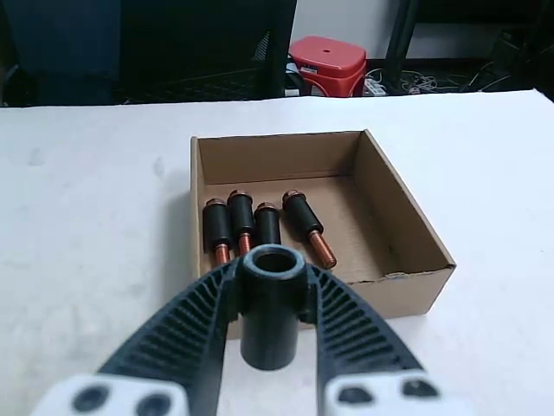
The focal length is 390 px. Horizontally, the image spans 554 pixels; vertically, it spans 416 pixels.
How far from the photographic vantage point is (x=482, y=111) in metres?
0.479

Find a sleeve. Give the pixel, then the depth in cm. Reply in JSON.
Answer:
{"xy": [269, 329], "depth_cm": 12.5}

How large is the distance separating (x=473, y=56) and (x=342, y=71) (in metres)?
1.377

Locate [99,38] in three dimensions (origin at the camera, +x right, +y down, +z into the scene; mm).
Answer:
(-207, -190, 438)

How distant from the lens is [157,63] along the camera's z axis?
0.608m

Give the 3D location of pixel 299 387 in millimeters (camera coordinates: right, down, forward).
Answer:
(8, 101, 221)

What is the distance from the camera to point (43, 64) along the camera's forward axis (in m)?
0.440

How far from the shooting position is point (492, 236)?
1.057 feet

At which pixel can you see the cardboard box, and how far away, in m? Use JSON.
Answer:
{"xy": [406, 225], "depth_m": 0.275}

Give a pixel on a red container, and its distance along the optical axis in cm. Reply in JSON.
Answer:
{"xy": [326, 60], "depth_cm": 134.8}

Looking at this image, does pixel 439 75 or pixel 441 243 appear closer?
pixel 441 243

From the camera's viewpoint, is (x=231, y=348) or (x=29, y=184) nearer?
(x=231, y=348)

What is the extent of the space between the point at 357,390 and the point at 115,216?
0.279m

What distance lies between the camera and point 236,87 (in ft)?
2.336

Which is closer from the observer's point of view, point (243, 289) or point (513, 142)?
point (243, 289)

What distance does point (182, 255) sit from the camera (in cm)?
28.5

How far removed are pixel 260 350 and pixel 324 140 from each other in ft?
0.751

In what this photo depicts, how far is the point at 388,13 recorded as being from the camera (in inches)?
79.28

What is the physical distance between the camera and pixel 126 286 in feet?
0.863
